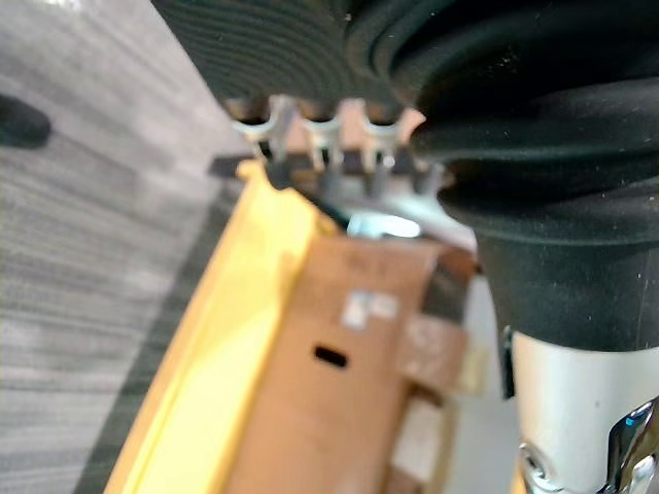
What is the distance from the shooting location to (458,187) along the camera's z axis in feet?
0.215

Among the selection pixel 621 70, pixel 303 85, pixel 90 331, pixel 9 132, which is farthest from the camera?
pixel 90 331

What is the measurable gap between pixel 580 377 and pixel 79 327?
2.193ft

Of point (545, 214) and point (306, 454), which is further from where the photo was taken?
point (306, 454)

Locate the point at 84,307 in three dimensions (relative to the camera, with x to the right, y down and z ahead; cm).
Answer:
(-42.7, 8.1, 52.0)

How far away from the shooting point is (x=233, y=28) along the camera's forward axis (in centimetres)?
6.2

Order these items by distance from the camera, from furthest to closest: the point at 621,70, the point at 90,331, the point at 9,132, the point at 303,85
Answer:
the point at 90,331 > the point at 9,132 > the point at 303,85 > the point at 621,70

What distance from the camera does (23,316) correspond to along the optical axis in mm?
462

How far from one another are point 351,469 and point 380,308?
0.230 m

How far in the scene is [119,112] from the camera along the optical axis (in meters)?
0.518

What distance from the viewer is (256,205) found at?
523 millimetres

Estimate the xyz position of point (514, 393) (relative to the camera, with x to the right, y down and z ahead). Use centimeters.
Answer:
(4.1, 3.1, 7.3)

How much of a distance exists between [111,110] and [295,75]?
60.5 centimetres

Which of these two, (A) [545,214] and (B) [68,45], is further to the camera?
(B) [68,45]

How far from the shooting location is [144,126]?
1.788 feet

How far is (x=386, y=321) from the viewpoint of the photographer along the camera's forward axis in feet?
1.584

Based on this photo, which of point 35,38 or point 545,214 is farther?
point 35,38

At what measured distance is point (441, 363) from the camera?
0.429 metres

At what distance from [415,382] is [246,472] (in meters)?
0.332

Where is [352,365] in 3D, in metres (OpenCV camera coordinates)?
(0.020, 0.169, 0.487)

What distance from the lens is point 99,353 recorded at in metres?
0.543

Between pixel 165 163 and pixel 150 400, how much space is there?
1.347 ft

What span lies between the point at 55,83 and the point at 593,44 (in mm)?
661
